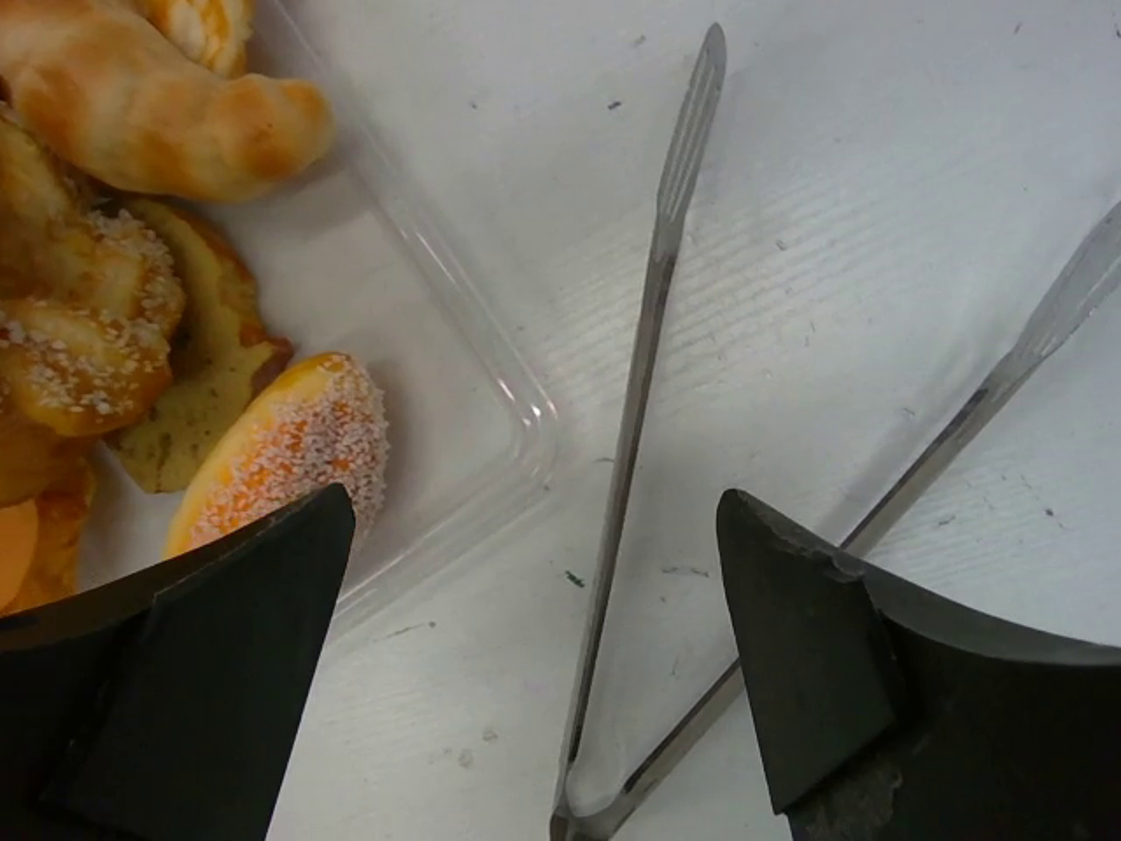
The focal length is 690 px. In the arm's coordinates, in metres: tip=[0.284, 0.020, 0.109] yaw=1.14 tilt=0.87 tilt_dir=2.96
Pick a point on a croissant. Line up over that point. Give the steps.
Croissant: at (111, 95)
Spot straight below the gripper: (621, 463)
Error right in the picture ≈ -0.139 m
Error up in the picture ≈ 0.112 m
Picture right, in the arm's axes = (cos(yaw), sin(yaw)) = (cos(1.14), sin(1.14)) = (0.418, 0.909)
Picture up, in the arm's axes = (-sin(yaw), cos(yaw)) = (-0.909, 0.418)
Move = error right × picture right + error up × picture up = -0.139 × (0.418, 0.909) + 0.112 × (-0.909, 0.418) = (-0.160, -0.080) m
Goal = tip + move = (0.284, 0.020) + (-0.160, -0.080) = (0.124, -0.060) m
Distance to move = √((-0.160)² + (-0.080)²) = 0.179 m
Already lined up (within 0.02 m)? 0.179 ≥ 0.02, so no
